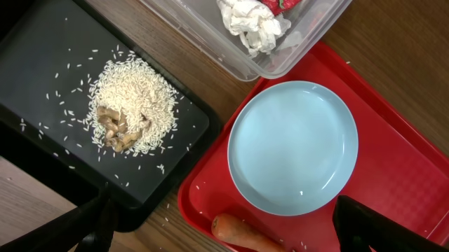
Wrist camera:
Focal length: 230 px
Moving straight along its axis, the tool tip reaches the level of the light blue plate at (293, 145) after 0.209 m.
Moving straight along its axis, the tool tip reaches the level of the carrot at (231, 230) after 0.134 m.
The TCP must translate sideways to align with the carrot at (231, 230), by 0.010 m to the right.
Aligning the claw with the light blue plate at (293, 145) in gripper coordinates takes 0.098 m to the right and 0.095 m down.
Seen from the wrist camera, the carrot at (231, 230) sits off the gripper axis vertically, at 0.179 m down.
